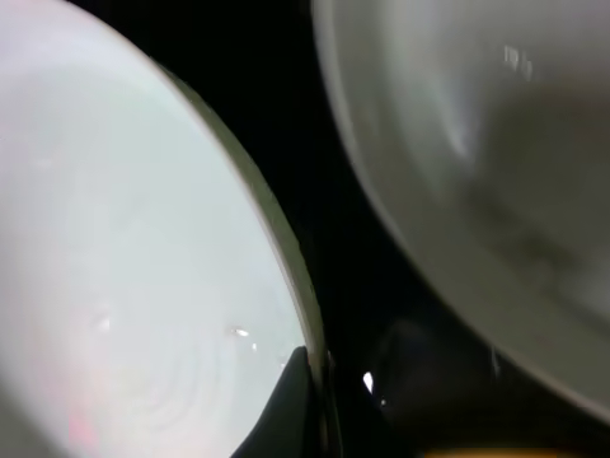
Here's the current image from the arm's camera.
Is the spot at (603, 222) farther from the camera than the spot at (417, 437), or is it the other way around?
The spot at (417, 437) lies farther out.
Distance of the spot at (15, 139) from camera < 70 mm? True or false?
False
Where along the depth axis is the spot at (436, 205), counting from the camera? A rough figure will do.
The camera is 114 mm from the spot at (436, 205).
